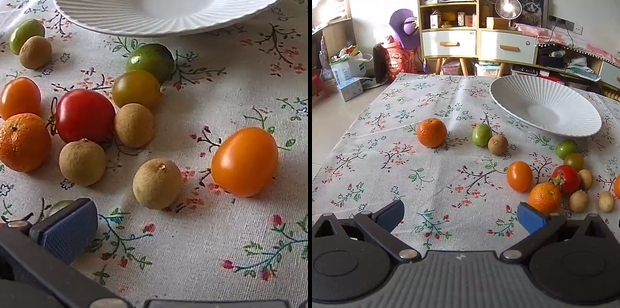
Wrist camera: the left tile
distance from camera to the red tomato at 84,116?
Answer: 210 mm
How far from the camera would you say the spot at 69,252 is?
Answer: 109 mm
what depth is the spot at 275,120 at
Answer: 212 mm
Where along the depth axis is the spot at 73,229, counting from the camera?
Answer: 114 mm
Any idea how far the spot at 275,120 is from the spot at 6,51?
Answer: 240 mm
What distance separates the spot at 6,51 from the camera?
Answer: 307 mm
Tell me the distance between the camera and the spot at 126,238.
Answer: 188 mm
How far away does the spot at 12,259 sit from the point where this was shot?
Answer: 78 mm
